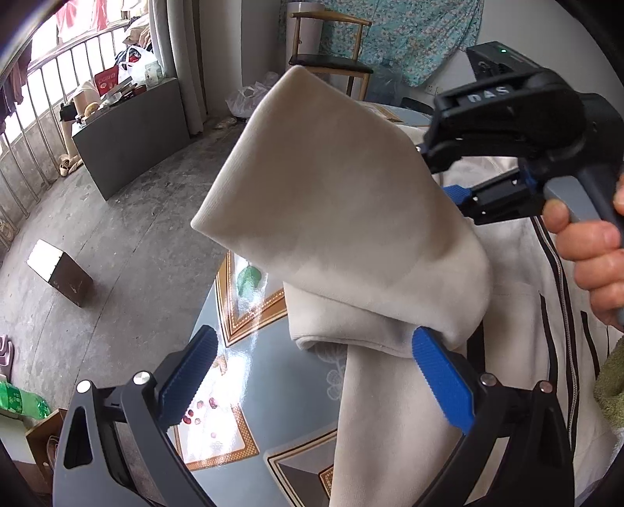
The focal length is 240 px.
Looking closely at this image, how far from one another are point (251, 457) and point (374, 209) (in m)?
0.14

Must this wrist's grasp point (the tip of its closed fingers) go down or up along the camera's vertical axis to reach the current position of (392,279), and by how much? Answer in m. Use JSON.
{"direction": "up", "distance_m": 0.027}

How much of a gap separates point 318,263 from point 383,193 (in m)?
0.04

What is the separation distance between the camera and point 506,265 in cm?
15.9

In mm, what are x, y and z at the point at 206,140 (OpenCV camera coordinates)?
(-554, -640, 1056)

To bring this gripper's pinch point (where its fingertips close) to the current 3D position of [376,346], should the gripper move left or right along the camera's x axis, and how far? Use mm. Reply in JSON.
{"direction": "right", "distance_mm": 33}

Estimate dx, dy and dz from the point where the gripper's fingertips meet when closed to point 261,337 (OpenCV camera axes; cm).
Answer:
(-2.9, 1.0, 0.5)

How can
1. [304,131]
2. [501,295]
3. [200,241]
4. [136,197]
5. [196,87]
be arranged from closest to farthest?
[304,131] < [501,295] < [200,241] < [136,197] < [196,87]

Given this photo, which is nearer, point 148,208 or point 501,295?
point 501,295

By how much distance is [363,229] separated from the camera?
0.10 meters

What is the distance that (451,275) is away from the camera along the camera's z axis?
101 mm

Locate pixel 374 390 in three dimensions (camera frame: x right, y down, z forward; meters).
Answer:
(0.033, 0.067, 0.109)

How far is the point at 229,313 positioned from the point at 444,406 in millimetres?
137

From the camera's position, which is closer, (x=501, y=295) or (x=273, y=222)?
(x=273, y=222)

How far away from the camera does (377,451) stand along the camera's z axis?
8.7 centimetres

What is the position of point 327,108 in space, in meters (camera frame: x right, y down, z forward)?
(0.006, -0.059, 0.079)

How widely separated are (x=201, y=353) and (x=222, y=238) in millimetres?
55

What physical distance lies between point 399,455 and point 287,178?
0.14 m

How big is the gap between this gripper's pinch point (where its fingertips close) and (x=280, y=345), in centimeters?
2.2

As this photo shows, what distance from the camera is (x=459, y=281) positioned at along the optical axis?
3.92 inches

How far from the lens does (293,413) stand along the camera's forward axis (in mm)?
108

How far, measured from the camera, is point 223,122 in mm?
1158

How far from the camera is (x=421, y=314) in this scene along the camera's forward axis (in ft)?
0.34

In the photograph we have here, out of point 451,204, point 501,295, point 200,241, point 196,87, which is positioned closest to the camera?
point 451,204

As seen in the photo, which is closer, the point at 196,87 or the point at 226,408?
the point at 226,408

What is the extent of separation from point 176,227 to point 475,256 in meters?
0.86

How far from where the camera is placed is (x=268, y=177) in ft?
0.30
